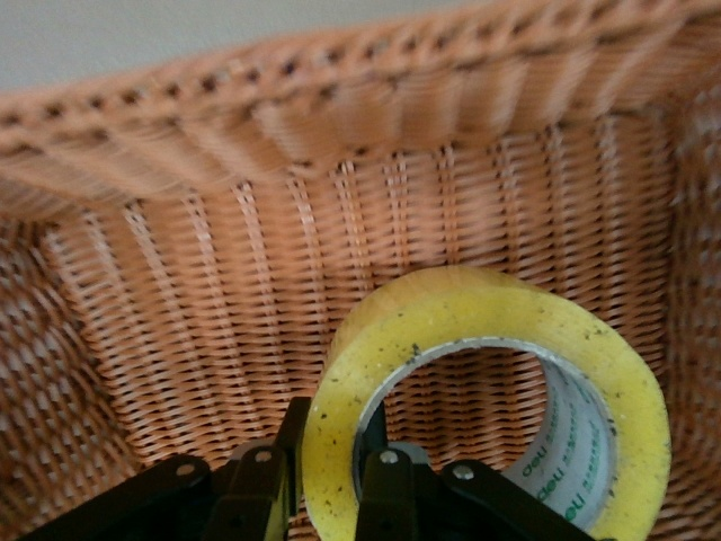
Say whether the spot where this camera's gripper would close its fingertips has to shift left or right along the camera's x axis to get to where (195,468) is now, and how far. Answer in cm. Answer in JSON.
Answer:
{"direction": "left", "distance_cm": 3.3}

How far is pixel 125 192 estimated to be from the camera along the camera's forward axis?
0.17 metres

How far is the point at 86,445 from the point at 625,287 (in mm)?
264

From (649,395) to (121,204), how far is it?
0.20 metres

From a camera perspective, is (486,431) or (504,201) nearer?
(504,201)

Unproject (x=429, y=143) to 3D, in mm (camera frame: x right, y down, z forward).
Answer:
(27, -53, 176)

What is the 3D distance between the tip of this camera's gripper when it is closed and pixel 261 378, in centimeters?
6.4

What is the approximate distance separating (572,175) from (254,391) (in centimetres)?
17.8

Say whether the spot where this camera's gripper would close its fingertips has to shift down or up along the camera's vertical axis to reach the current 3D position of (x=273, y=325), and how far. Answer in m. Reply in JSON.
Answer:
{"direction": "up", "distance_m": 0.039}

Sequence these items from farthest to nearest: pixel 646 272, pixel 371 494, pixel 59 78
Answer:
1. pixel 646 272
2. pixel 59 78
3. pixel 371 494

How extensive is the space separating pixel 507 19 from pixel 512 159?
0.231ft

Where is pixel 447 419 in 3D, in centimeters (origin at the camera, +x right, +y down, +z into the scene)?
(4.2, 7.3, 22.1)

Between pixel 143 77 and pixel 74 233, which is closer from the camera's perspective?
pixel 143 77

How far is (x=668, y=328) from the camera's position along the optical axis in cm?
20.7

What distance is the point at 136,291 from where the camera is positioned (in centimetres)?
19.8

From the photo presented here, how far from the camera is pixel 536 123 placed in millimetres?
172

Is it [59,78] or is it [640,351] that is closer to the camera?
[59,78]

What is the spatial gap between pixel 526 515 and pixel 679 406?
0.17 meters

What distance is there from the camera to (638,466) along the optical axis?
124 millimetres

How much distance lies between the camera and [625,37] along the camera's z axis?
12.6 centimetres

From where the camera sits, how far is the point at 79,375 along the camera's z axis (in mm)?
203

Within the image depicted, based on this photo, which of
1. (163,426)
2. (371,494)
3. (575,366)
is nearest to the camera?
(371,494)

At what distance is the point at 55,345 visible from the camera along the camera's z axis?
7.68 inches

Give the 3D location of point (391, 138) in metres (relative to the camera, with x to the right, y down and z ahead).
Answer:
(0.011, -0.053, 0.168)

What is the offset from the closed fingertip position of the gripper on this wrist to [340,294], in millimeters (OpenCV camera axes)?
(0, -53, 36)

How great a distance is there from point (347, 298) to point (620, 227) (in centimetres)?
12.6

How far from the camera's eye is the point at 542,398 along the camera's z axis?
0.715 feet
